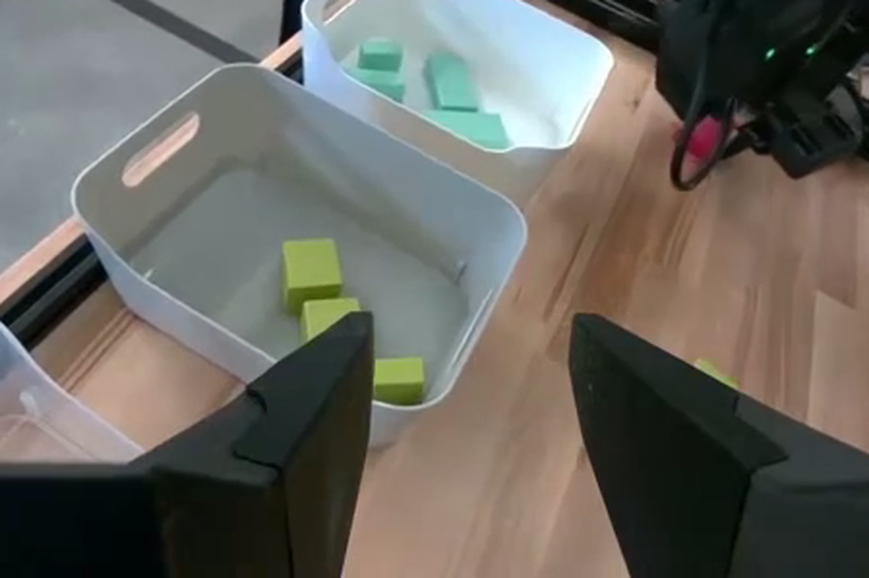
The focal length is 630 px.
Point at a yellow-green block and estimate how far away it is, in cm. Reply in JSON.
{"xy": [312, 260], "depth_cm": 35.0}
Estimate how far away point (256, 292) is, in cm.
36.2
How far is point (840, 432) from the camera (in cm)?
40.4
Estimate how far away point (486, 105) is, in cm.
51.2
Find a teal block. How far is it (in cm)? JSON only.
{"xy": [446, 72], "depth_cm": 49.9}
